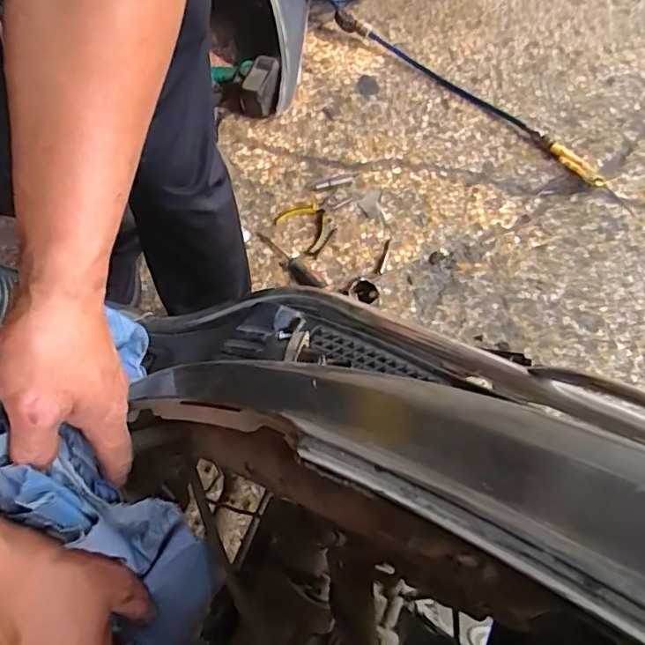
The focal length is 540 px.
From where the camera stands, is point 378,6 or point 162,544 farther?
point 378,6

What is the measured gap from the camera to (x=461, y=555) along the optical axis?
202mm

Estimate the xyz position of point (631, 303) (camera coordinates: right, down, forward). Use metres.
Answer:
(0.520, -0.032, 0.911)

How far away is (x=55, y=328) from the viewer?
11.41 inches

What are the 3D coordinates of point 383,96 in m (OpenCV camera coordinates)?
(0.130, -0.480, 1.150)

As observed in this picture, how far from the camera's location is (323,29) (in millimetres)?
1232

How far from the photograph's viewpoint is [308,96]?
3.842 feet

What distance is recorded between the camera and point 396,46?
3.952ft

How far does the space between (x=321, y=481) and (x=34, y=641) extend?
177 mm

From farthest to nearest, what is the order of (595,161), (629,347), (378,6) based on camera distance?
(378,6) → (595,161) → (629,347)

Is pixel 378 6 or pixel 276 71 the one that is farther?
pixel 378 6

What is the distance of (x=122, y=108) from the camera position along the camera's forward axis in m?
0.29

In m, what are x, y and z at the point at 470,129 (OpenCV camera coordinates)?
(0.298, -0.388, 1.086)

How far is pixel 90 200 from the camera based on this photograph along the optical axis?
0.960 ft

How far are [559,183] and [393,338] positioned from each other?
28.62 inches

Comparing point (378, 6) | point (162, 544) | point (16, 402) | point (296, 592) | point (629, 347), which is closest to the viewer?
point (16, 402)

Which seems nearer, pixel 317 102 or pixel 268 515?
pixel 268 515

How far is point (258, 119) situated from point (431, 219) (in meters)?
0.43

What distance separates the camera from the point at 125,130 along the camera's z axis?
299mm

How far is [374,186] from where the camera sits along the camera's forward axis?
3.470 ft

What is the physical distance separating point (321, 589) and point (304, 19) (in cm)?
119.6

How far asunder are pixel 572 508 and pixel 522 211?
2.944 feet

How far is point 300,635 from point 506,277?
2.296ft
